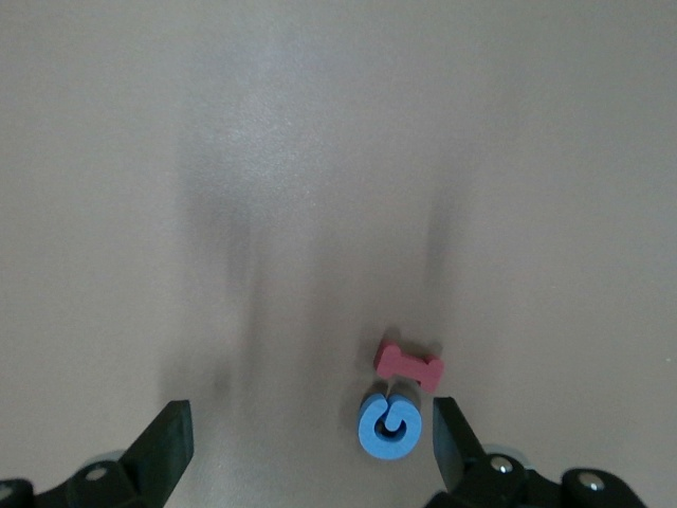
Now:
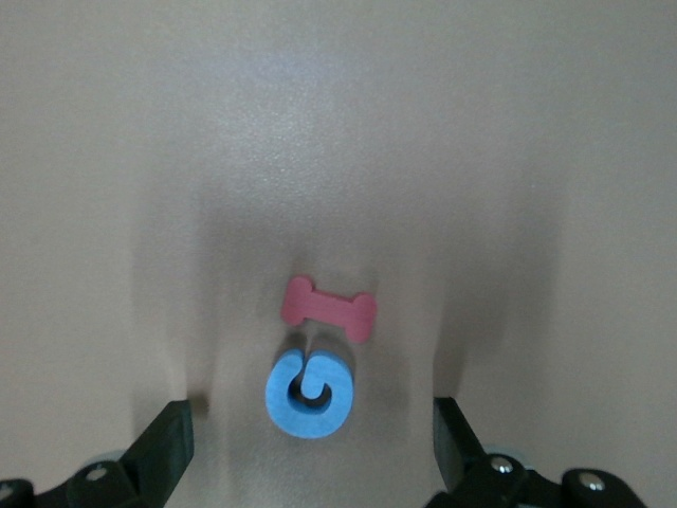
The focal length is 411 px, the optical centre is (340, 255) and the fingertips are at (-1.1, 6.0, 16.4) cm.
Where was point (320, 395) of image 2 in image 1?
[398, 428]
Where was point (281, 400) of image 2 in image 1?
[370, 431]
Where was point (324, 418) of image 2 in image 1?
[399, 445]
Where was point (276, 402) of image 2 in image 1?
[366, 433]
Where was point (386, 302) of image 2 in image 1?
[453, 366]
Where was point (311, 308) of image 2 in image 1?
[398, 367]
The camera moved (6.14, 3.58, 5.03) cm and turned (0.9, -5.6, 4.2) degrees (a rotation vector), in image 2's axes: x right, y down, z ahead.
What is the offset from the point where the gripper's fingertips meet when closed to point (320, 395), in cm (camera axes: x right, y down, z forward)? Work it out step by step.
Same point in image 1: (398, 428)
Lens distortion: small
With the camera's turn undone = (398, 428) rotated by (-0.9, 5.6, -4.2) degrees = (453, 433)
Shift in x = 453 - 320 = 133 px
Pixels from centre = 453 - 340 = 113 px
Depth = (focal length × move right - pixels from centre × move ahead) / shift = (411 × 6.14 - 113 × 5.03) / 133 = (2523.54 - 568.39) / 133 = 1955.15 / 133 = 14.7 cm
Right of the camera = (x - centre x) × depth / focal length = (320 - 340) × 14.7 / 411 = -0.7 cm
Down from the camera = (y - centre y) × depth / focal length = (395 - 255) × 14.7 / 411 = 5.0 cm
Offset = (right, down, depth) - fingertips = (-0.7, 5.0, 14.7) - (-1.1, 6.0, 16.4) = (0.4, -1.0, -1.7) cm
Would closing now pinch that exact spot? maybe
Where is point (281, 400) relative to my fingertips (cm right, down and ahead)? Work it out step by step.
Same point in image 1: (370, 431)
Lens distortion: small
With the camera's turn undone = (370, 431) rotated by (-0.9, 5.6, -4.2) degrees = (425, 437)
Shift in x = 425 - 281 = 144 px
Pixels from centre = 425 - 340 = 85 px
Depth = (focal length × move right - pixels from centre × move ahead) / shift = (411 × 6.14 - 85 × 5.03) / 144 = (2523.54 - 427.55) / 144 = 2095.99 / 144 = 14.6 cm
Right of the camera = (x - centre x) × depth / focal length = (281 - 340) × 14.6 / 411 = -2.1 cm
Down from the camera = (y - centre y) × depth / focal length = (400 - 255) × 14.6 / 411 = 5.2 cm
Offset = (right, down, depth) - fingertips = (-2.1, 5.2, 14.6) - (-1.1, 6.0, 16.4) = (-1.0, -0.8, -1.8) cm
Would closing now pinch that exact spot? maybe
